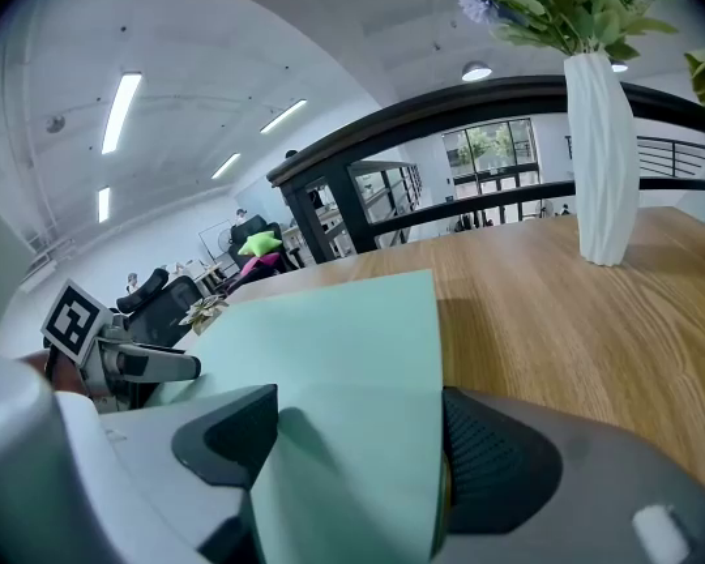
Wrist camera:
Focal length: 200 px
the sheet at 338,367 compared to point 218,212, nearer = sheet at 338,367
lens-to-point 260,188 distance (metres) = 5.29
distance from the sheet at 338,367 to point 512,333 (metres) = 0.13
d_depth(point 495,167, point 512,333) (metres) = 5.09
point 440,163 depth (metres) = 5.72
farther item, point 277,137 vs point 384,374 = point 277,137
